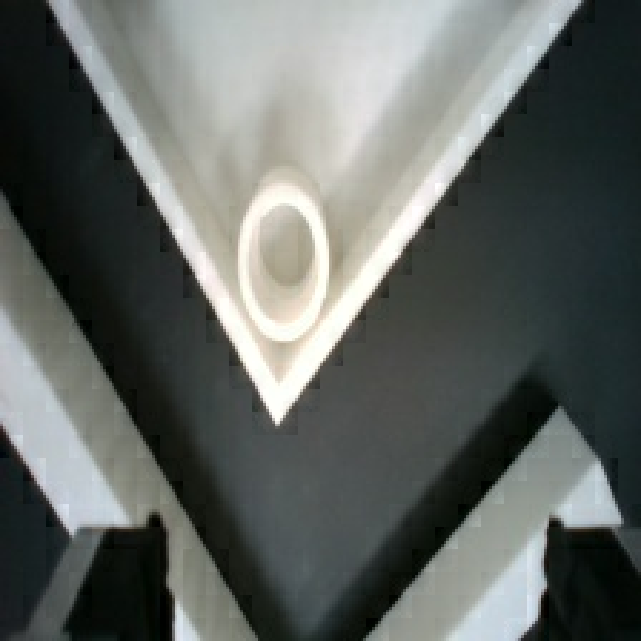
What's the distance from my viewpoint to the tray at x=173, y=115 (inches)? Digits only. 6.8
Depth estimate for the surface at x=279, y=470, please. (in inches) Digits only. 7.9
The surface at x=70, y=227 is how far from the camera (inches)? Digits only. 7.1
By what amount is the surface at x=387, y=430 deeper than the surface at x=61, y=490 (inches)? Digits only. 1.2
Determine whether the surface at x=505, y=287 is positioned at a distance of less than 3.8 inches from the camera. No
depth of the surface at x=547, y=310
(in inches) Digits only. 7.6
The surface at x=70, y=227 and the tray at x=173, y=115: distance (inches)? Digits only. 1.9
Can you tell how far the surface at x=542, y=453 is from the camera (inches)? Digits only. 7.5
